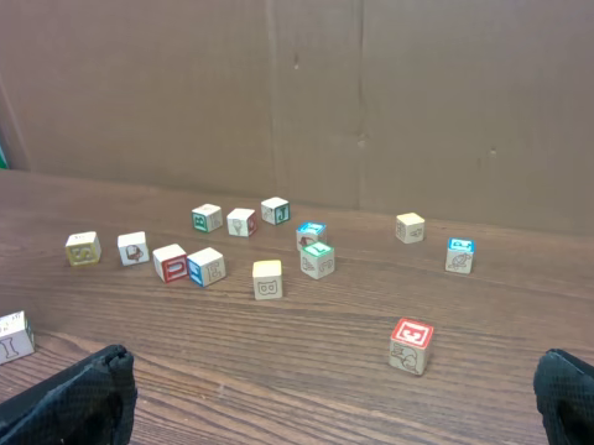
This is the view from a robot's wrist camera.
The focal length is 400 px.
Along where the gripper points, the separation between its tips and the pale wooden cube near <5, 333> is 195 mm.
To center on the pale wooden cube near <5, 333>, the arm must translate left.
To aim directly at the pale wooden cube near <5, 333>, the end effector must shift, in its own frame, down.
